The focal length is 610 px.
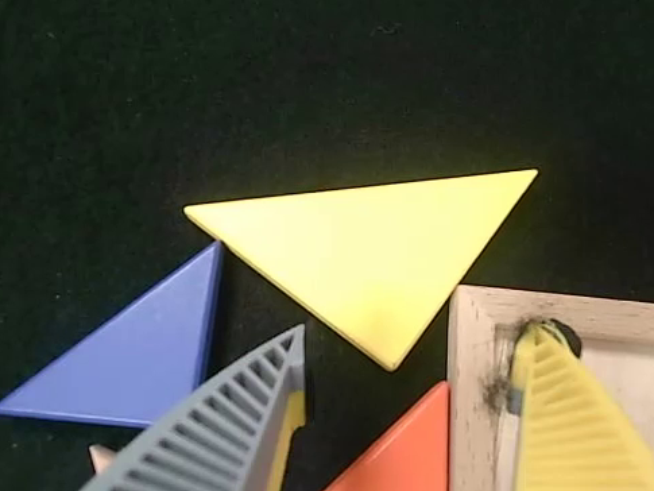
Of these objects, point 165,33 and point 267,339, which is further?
point 165,33

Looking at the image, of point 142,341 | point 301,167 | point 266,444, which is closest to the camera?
point 266,444

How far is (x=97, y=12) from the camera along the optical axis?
0.592 feet

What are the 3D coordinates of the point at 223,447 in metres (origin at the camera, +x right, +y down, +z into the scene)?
(-0.016, 0.031, 0.094)

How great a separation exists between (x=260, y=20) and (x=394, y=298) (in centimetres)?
9.1

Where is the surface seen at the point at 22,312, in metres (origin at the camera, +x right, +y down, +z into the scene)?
(-0.076, 0.017, 0.157)

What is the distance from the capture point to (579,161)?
0.564 feet

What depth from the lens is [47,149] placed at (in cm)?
16.9

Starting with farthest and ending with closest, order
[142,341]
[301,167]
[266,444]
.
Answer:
1. [301,167]
2. [142,341]
3. [266,444]

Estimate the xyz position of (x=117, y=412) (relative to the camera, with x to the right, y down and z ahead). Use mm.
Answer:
(-48, 38, 142)

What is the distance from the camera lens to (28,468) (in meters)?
0.147

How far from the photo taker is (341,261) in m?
0.157

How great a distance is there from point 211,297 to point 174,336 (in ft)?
0.041

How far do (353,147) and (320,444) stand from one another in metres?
0.080

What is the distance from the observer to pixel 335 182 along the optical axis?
0.169 meters

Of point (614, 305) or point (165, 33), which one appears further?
point (165, 33)

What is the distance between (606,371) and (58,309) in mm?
140

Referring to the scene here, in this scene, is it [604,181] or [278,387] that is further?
[604,181]

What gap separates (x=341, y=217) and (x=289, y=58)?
5.2cm

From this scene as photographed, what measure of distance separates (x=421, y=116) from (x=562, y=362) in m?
0.085

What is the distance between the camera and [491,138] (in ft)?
0.569

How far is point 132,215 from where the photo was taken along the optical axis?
164 mm

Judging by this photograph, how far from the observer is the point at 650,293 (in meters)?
0.162
